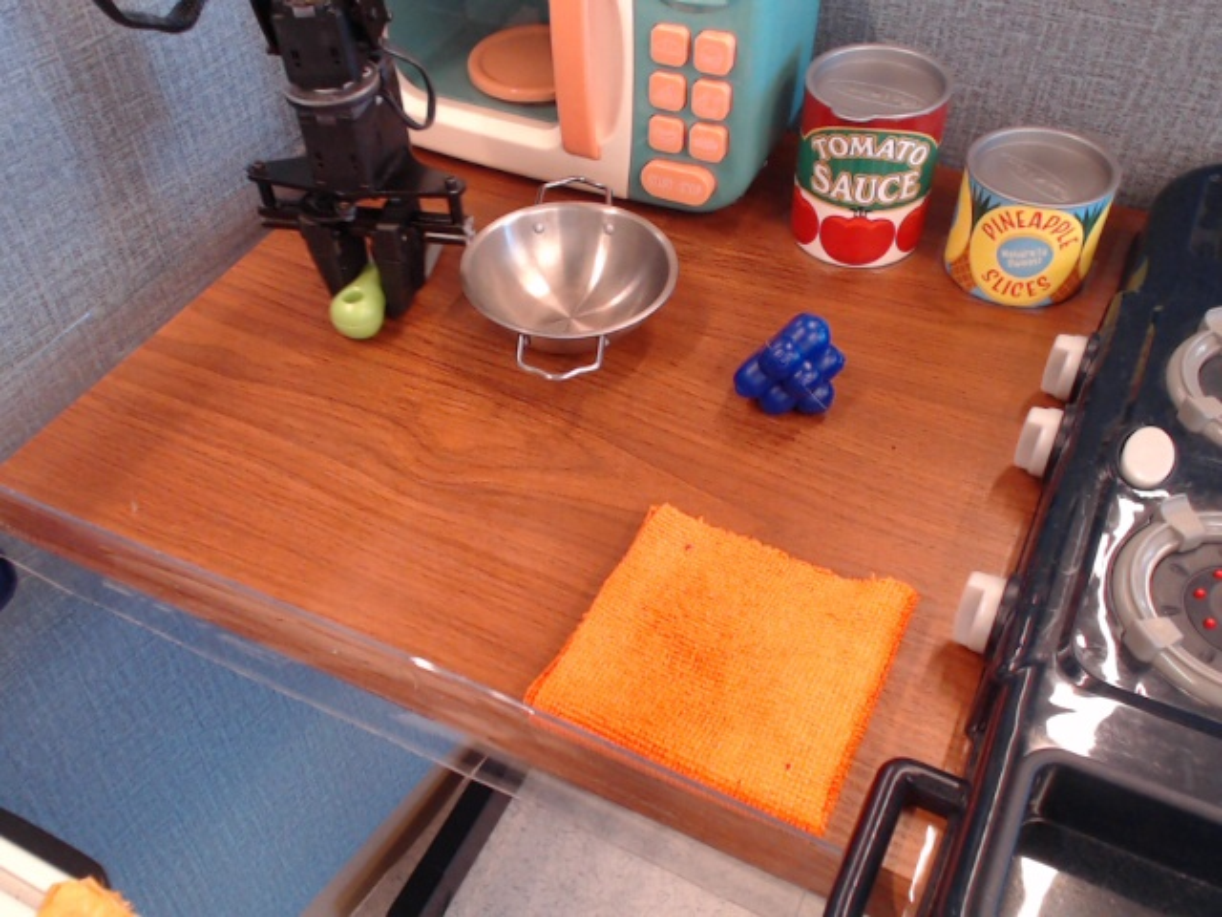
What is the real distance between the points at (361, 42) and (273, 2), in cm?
3.9
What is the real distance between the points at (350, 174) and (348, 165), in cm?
0.5
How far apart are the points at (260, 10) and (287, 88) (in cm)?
3.3
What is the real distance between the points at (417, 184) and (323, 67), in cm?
6.3
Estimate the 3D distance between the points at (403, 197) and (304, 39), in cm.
7.6
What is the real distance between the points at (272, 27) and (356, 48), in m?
0.034
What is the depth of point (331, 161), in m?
0.493
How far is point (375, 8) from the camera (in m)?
0.464
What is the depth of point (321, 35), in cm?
45.2
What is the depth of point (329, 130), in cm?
48.2
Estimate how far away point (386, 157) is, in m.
0.507
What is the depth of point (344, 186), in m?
0.501
